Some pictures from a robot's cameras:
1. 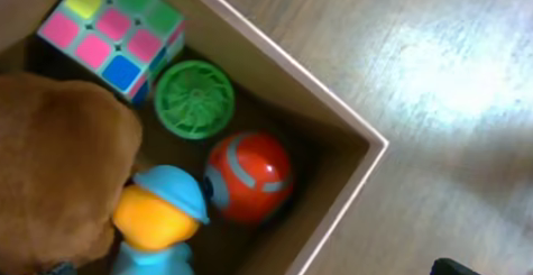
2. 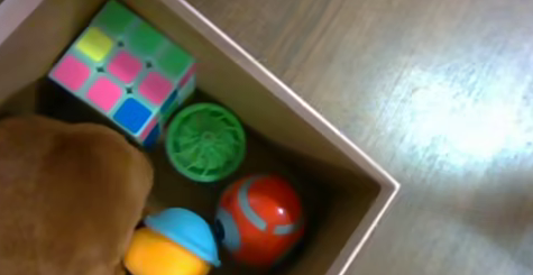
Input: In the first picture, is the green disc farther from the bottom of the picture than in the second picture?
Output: yes
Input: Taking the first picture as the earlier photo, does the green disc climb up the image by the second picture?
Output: no
